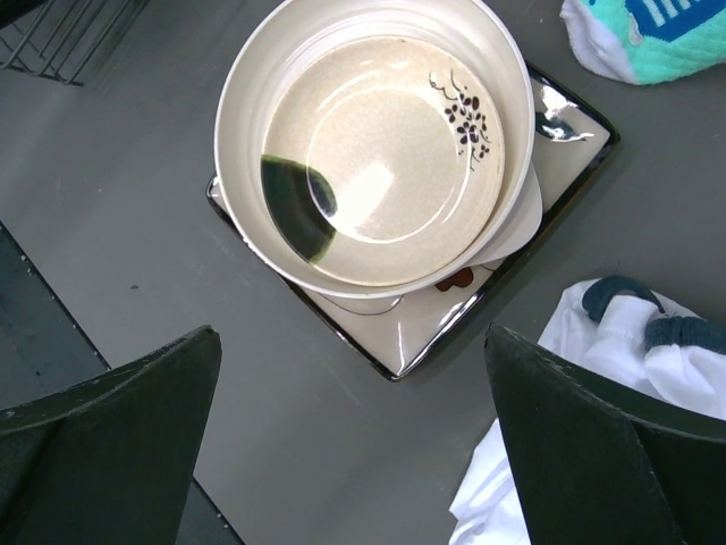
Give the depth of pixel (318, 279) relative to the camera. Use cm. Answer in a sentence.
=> The z-distance from the camera to pixel (318, 279) is 27.8cm.
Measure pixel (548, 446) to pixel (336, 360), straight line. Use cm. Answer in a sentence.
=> Going straight from pixel (548, 446) to pixel (336, 360) covers 23.2cm.
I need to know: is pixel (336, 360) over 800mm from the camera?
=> No
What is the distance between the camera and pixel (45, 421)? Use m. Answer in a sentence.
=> The estimated depth of pixel (45, 421) from the camera is 0.072m.
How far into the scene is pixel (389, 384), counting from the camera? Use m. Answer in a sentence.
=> The camera sees pixel (389, 384) at a depth of 0.311m.
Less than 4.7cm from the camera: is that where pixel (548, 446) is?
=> No
